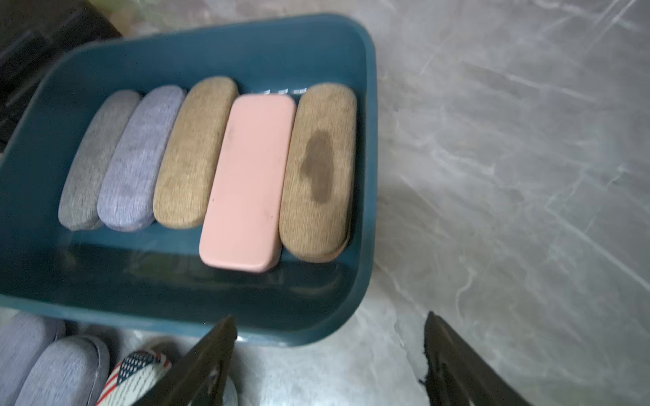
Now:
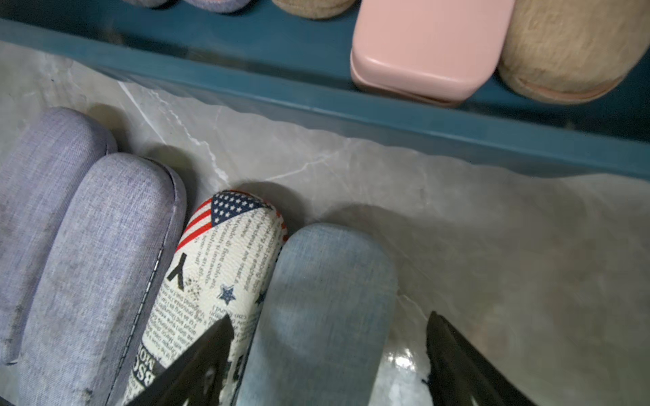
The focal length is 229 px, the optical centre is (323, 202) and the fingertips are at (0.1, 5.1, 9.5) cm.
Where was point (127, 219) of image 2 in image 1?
[59, 393]
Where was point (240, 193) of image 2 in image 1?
[142, 352]
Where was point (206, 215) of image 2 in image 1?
[115, 377]
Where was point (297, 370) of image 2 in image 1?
out of view
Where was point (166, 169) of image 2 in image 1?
[94, 344]
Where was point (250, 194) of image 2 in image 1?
[148, 351]
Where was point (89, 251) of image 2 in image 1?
out of view
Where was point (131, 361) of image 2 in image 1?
out of view
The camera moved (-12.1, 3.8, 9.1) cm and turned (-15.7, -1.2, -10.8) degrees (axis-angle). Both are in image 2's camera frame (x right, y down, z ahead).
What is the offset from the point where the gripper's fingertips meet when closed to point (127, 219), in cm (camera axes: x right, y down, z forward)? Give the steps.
Same point in image 1: (59, 393)
Lens distortion: small, but non-square pixels can throw off triangulation
Estimated depth ~ 12.3 cm
Right of the camera = (x - centre x) * depth / focal length = (127 - 323) * 12.3 / 229 = -10.5 cm
Down from the camera = (y - centre y) * depth / focal length = (219 - 202) * 12.3 / 229 = 0.9 cm
Offset = (right, down, depth) - fingertips = (-10.5, 0.9, 12.3) - (0.1, 5.1, 9.5) = (-10.6, -4.2, 2.8) cm
Between the fingers? no
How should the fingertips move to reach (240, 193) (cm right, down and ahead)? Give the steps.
Same point in image 1: (142, 352)
Lens distortion: small
Corrected for the turn = (142, 352) rotated by (15.7, 1.2, 10.8) degrees = (152, 243)
Shift in x = 152 - 240 = -88 px
Pixels from centre = 152 - 323 = -171 px
Depth = (focal length * move right - pixels from centre * move ahead) / shift = (229 * (-12.1) - (-171) * 9.1) / (-88) = (-2770.9 - (-1556.1)) / (-88) = -1214.8 / (-88) = 13.8 cm
Right of the camera = (x - centre x) * depth / focal length = (240 - 323) * 13.8 / 229 = -5.0 cm
Down from the camera = (y - centre y) * depth / focal length = (193 - 202) * 13.8 / 229 = -0.5 cm
Offset = (right, down, depth) - fingertips = (-5.0, -0.5, 13.8) - (0.1, 5.1, 9.5) = (-5.1, -5.6, 4.3) cm
Between the fingers? no
